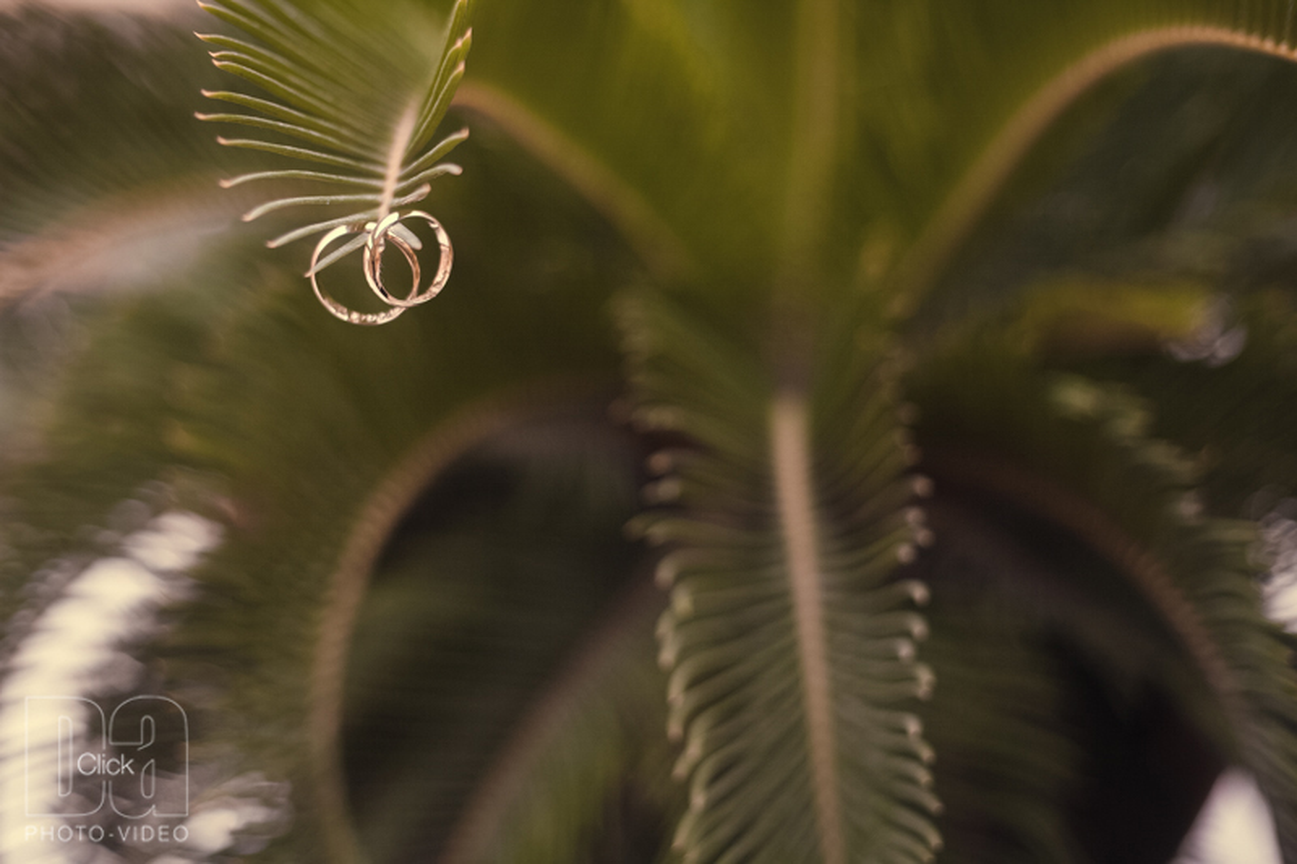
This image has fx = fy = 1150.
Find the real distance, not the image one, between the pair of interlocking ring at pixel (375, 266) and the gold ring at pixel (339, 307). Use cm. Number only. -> 2.6
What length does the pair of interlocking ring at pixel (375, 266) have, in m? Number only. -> 0.026
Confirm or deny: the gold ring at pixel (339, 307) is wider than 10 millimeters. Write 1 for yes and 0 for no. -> 1
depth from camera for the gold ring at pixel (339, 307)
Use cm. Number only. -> 23.7
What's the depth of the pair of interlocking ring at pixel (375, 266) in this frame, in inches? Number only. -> 8.4
